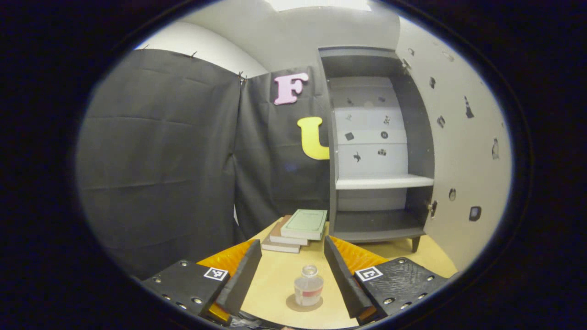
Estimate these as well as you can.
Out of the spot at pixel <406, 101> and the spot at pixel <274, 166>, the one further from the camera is the spot at pixel <274, 166>.
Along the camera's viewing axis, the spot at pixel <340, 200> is seventy-one centimetres out.
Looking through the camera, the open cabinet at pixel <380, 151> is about sixty-three centimetres away.
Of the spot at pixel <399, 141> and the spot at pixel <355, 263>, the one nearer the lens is the spot at pixel <355, 263>.
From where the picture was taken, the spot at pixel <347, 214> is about sixty-five centimetres away.
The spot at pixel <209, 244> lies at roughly seventy-eight centimetres from the camera.
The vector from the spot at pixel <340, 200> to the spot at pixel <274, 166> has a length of fifty-two centimetres.
